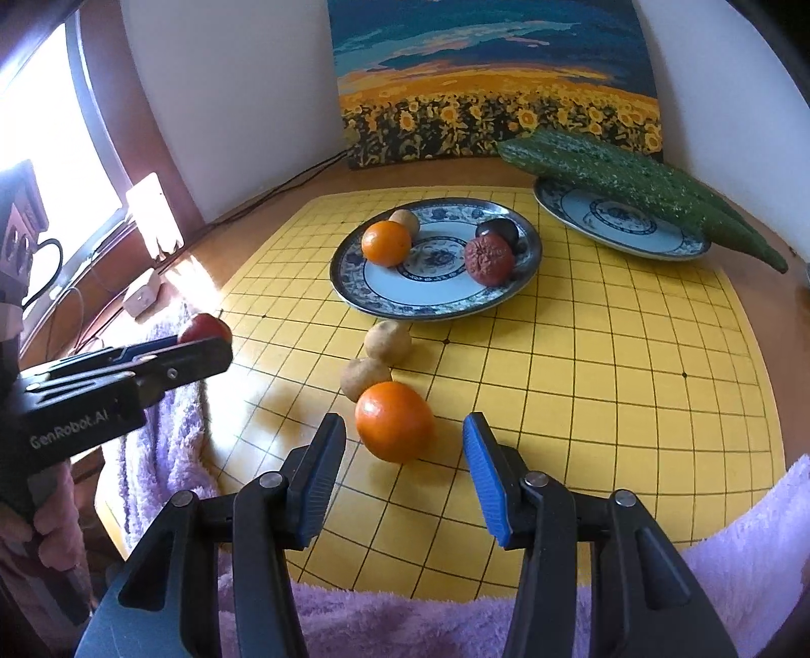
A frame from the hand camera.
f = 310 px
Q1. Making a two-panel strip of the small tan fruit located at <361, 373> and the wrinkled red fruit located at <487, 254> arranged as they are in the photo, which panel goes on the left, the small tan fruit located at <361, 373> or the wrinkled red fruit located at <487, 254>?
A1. the small tan fruit

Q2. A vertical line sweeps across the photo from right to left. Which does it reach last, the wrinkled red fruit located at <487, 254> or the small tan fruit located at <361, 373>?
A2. the small tan fruit

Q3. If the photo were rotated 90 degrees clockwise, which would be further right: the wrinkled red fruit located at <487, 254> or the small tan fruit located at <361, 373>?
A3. the wrinkled red fruit

